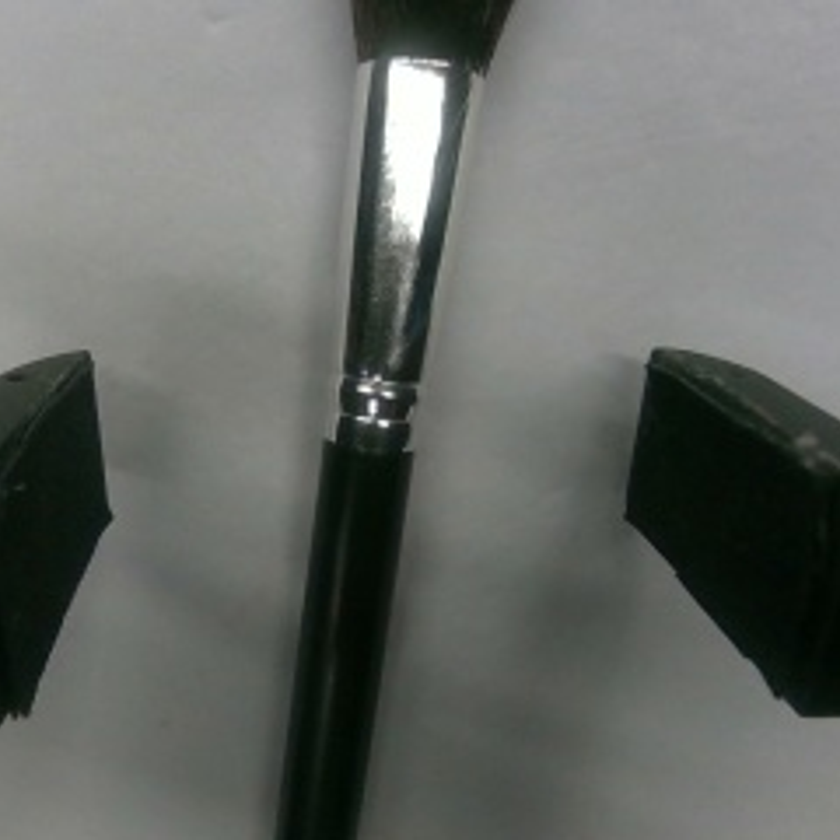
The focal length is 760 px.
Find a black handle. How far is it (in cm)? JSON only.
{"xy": [362, 481], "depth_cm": 9.7}
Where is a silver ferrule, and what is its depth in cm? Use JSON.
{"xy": [414, 92], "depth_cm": 9.0}
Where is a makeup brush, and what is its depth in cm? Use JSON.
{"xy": [425, 40], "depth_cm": 8.9}
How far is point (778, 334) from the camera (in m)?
0.10
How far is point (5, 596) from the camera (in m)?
0.07
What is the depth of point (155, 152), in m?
0.10
